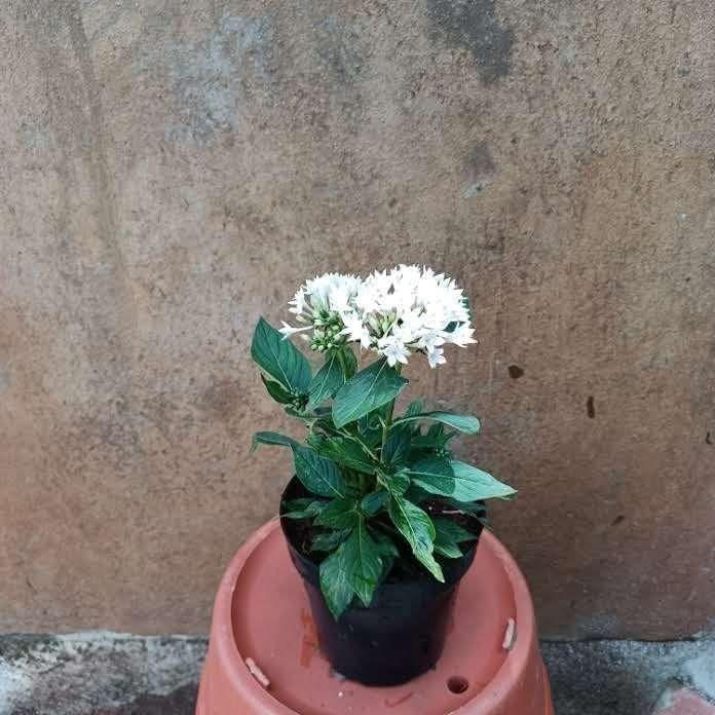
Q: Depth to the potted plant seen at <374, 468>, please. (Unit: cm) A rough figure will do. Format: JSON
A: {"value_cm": 64}
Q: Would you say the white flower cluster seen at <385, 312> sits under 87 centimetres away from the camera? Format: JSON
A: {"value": true}
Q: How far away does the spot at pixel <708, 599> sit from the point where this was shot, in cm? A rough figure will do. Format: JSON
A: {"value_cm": 93}
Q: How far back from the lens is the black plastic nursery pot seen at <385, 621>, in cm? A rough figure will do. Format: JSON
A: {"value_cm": 67}
